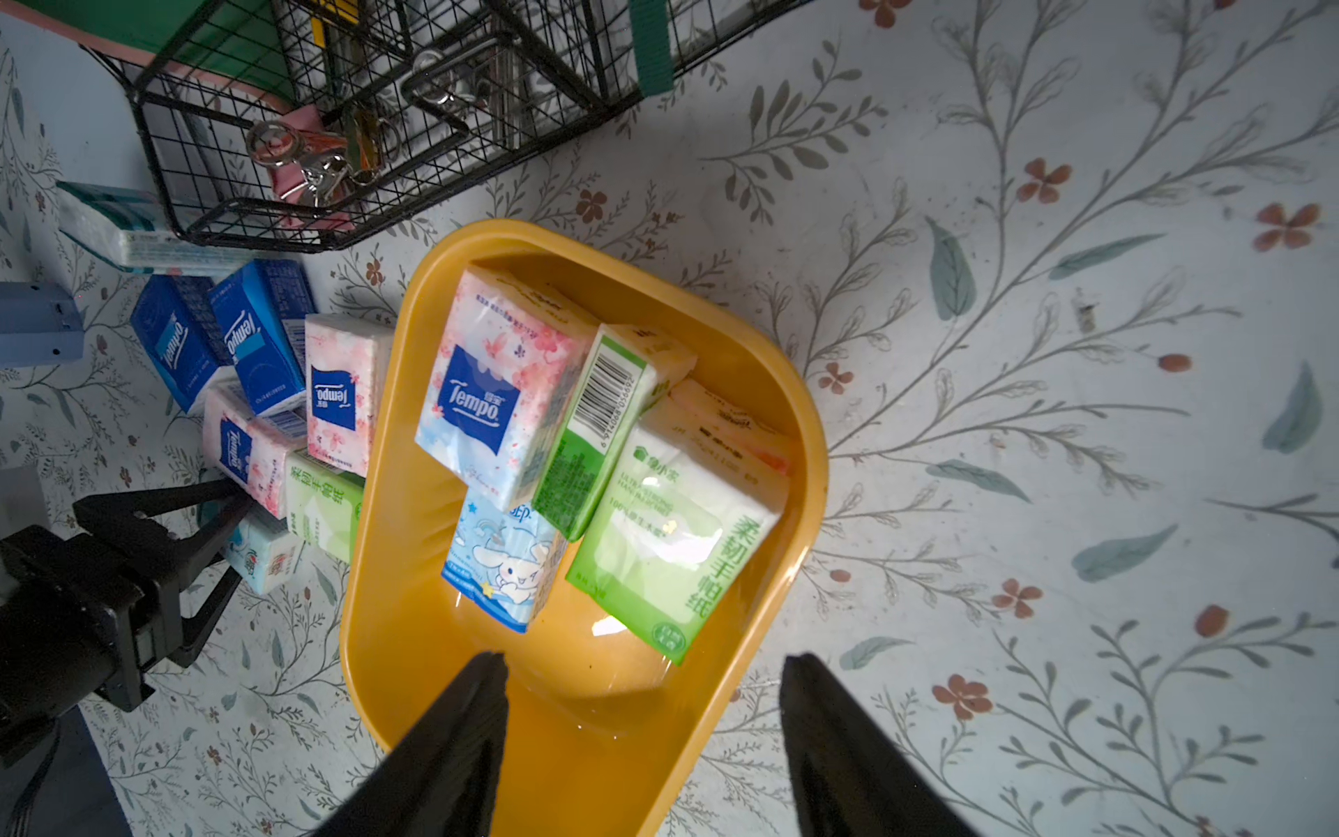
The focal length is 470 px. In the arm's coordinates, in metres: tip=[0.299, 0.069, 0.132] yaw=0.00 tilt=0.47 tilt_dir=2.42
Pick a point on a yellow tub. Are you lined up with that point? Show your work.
Yellow tub: pixel (611, 722)
Spot straight below the gripper: (720, 546)
Gap right in the image: about -0.072 m
Gap up in the image: about -0.135 m
Image right, in the arm's axes = (cos(yaw), sin(yaw)) = (cos(0.00), sin(0.00)) = (1.000, 0.000)
Image up, in the arm's axes = (-sin(yaw), cos(yaw)) = (0.000, 1.000)
Move = gap right * image right + gap up * image up = -0.072 * (1.000, 0.000) + (-0.135) * (0.000, 1.000) = (-0.072, -0.135) m
Goal = tip + move = (0.299, 0.069) + (-0.072, -0.135) = (0.227, -0.066) m
Length of the move = sqrt((-0.072)^2 + (-0.135)^2) = 0.153 m
Lined up (within 0.02 m)? 0.153 >= 0.02, so no
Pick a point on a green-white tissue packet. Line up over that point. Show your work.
Green-white tissue packet: pixel (690, 507)
Spot straight below the gripper: (720, 546)
Gap right in the image: about -0.010 m
Gap up in the image: about 0.011 m
Image right, in the arm's axes = (cos(yaw), sin(yaw)) = (cos(0.00), sin(0.00)) = (1.000, 0.000)
Image up, in the arm's axes = (-sin(yaw), cos(yaw)) = (0.000, 1.000)
Move = gap right * image right + gap up * image up = -0.010 * (1.000, 0.000) + 0.011 * (0.000, 1.000) = (-0.010, 0.011) m
Goal = tip + move = (0.299, 0.069) + (-0.010, 0.011) = (0.289, 0.080) m
Length of the move = sqrt((-0.010)^2 + 0.011^2) = 0.015 m
Lined up before the move (within 0.02 m)? 0.015 < 0.02, so yes
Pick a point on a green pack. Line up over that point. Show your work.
Green pack: pixel (639, 361)
Spot straight below the gripper: (720, 546)
Gap right in the image: about -0.032 m
Gap up in the image: about 0.054 m
Image right, in the arm's axes = (cos(yaw), sin(yaw)) = (cos(0.00), sin(0.00)) = (1.000, 0.000)
Image up, in the arm's axes = (-sin(yaw), cos(yaw)) = (0.000, 1.000)
Move = gap right * image right + gap up * image up = -0.032 * (1.000, 0.000) + 0.054 * (0.000, 1.000) = (-0.032, 0.054) m
Goal = tip + move = (0.299, 0.069) + (-0.032, 0.054) = (0.267, 0.123) m
Length of the move = sqrt((-0.032)^2 + 0.054^2) = 0.063 m
Lined up before the move (within 0.02 m)? 0.063 >= 0.02, so no
